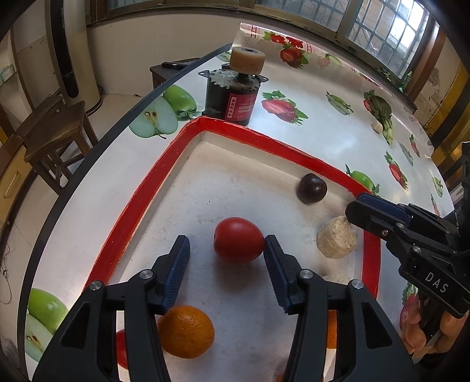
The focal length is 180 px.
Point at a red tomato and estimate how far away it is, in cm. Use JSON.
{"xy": [238, 244], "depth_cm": 10.6}
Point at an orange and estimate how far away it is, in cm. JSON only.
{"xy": [186, 332], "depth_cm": 7.4}
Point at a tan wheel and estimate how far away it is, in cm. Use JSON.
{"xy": [247, 62], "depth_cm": 13.6}
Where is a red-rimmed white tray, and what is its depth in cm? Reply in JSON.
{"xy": [164, 176], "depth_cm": 13.5}
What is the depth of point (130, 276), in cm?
10.8
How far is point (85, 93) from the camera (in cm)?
106.3
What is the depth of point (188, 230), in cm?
13.3
